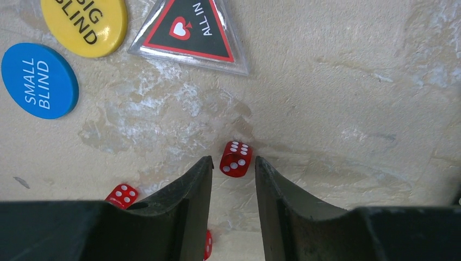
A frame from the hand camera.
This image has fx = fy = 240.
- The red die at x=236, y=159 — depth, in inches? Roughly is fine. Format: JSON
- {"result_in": 6}
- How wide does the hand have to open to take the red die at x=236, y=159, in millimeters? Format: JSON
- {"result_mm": 17}
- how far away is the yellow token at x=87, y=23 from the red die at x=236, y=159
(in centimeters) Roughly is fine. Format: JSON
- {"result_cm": 12}
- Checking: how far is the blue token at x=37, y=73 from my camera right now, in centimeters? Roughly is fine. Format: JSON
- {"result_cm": 15}
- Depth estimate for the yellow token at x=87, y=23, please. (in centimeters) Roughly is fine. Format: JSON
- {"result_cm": 14}
